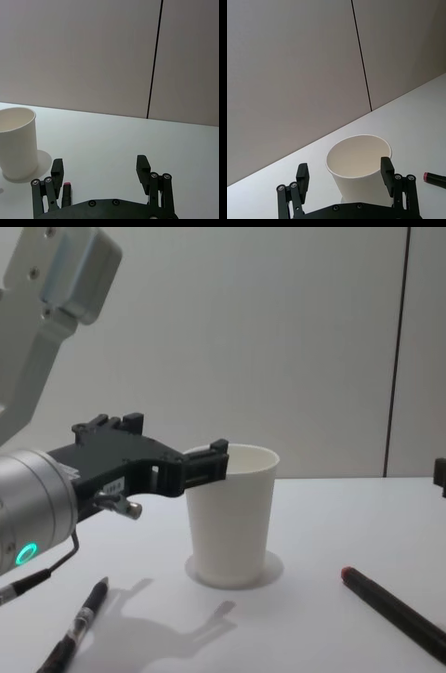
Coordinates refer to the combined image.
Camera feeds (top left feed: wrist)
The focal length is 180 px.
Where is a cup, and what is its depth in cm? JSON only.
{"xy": [10, 142], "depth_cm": 27.6}
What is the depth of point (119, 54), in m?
0.450
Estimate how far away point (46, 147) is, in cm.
40.8
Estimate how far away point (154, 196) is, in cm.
12.4
